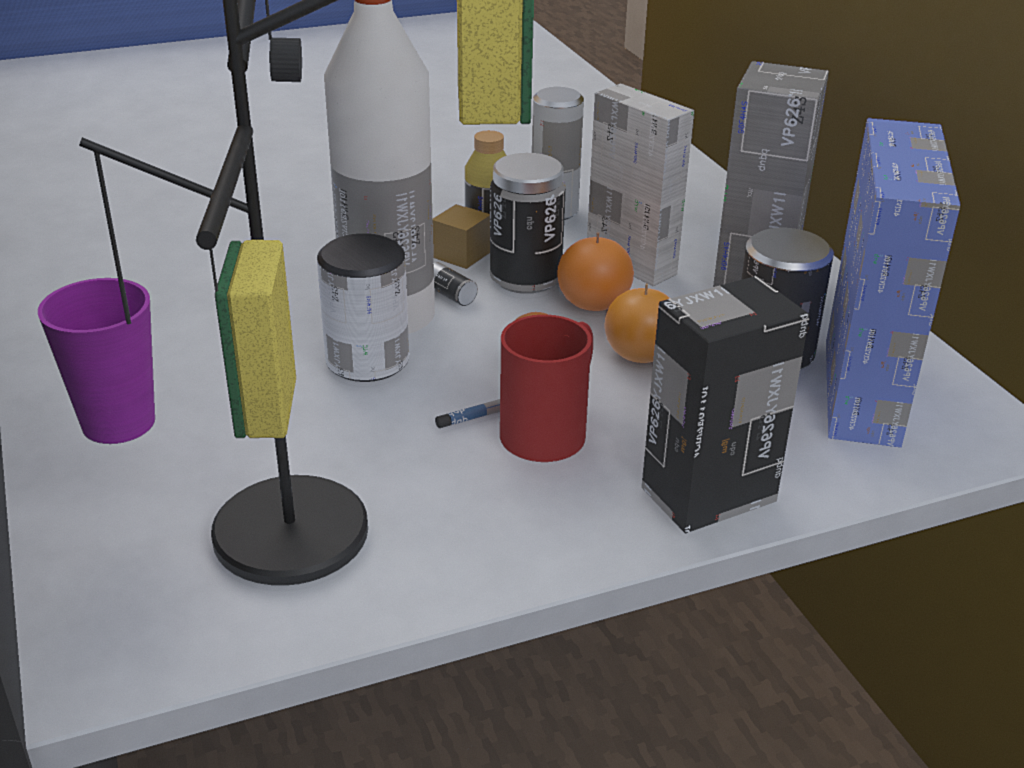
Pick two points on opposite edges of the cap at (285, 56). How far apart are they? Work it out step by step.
Actual size ≈ 2.9 cm
Opposite edges: (285, 38), (285, 81)
Size in the image = 81 − 38 = 43 px
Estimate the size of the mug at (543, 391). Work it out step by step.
Actual size ≈ 11.7 cm
Opposite edges: (540, 461), (548, 315)
Size in the image = √((548 − 540)² + (461 − 315)²) = 146 px
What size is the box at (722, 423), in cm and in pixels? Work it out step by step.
Actual size ≈ 18.0 cm
Opposite edges: (713, 523), (736, 281)
Size in the image = √((736 − 713)² + (523 − 281)²) = 243 px
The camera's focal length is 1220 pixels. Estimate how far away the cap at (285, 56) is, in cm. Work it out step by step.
Depth = focal length × actual size / size in the image = 1220 × 2.9 / 43 = 82.3 cm
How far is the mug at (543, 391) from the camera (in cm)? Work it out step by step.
Depth = focal length × actual size / size in the image = 1220 × 11.7 / 146 = 97.8 cm
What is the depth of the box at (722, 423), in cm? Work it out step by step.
Depth = focal length × actual size / size in the image = 1220 × 18.0 / 243 = 90.4 cm
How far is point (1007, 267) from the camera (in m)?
1.382
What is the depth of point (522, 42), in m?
0.643
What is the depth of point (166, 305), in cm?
116.2
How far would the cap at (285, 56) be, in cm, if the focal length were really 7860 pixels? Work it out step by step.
Depth = focal length × actual size / size in the image = 7860 × 2.9 / 43 = 530.1 cm
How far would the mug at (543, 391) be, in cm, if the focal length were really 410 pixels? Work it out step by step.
Depth = focal length × actual size / size in the image = 410 × 11.7 / 146 = 32.9 cm
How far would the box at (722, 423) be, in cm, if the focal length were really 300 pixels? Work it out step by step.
Depth = focal length × actual size / size in the image = 300 × 18.0 / 243 = 22.2 cm
